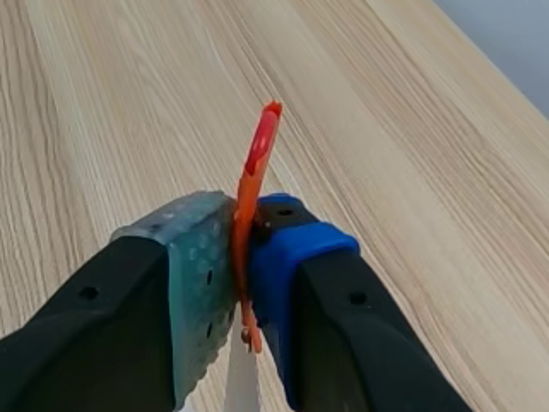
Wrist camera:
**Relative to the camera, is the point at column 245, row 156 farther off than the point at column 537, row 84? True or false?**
false

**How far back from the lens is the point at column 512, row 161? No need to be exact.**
53cm

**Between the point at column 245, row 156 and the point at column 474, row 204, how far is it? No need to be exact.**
18cm

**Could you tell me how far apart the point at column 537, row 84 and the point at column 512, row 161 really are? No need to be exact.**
34cm

